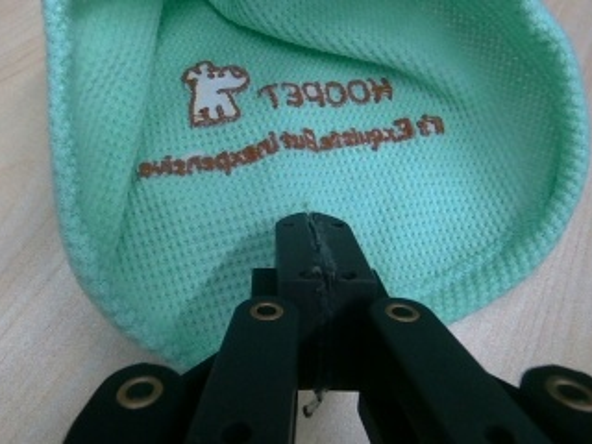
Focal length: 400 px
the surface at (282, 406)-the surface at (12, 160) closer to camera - the surface at (282, 406)
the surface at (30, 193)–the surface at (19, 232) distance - 12 mm
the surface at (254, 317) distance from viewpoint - 69 mm
